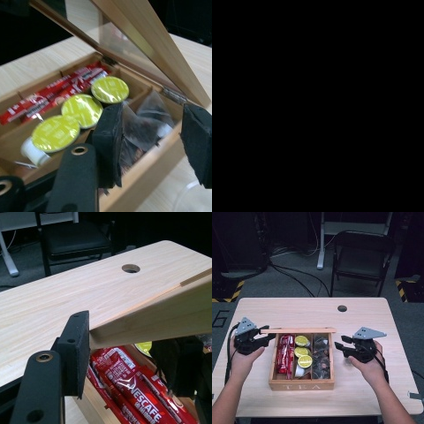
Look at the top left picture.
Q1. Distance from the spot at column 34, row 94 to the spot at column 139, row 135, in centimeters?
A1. Roughly 15.8 centimeters.

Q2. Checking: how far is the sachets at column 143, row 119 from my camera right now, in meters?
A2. That's 0.229 meters.

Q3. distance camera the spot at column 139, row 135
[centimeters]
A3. I'd say 22.0 centimeters.

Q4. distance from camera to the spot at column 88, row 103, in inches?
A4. Maybe 10.5 inches.

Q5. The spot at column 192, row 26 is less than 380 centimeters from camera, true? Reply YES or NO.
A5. YES.

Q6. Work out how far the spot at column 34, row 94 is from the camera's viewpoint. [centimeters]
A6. Maybe 28.4 centimeters.

